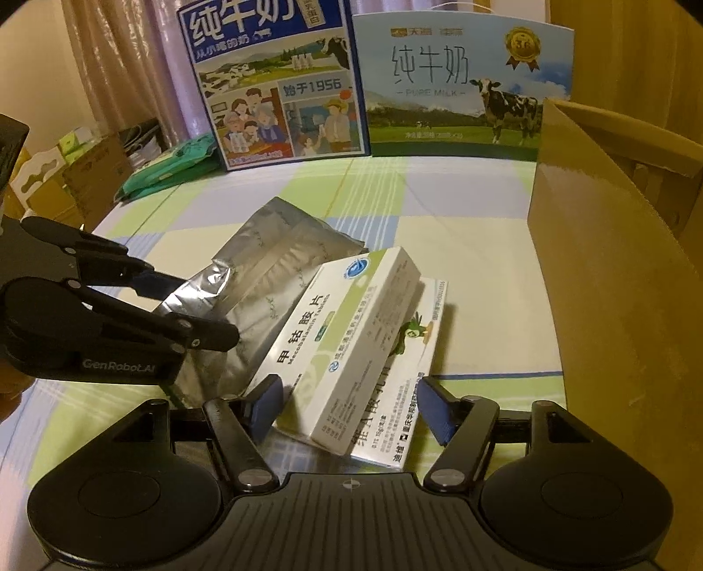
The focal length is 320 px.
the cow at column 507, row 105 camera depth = 31.8 cm
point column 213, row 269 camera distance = 19.7 cm
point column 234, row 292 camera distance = 19.4 cm
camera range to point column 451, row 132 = 36.5 cm
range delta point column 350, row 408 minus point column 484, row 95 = -16.5 cm
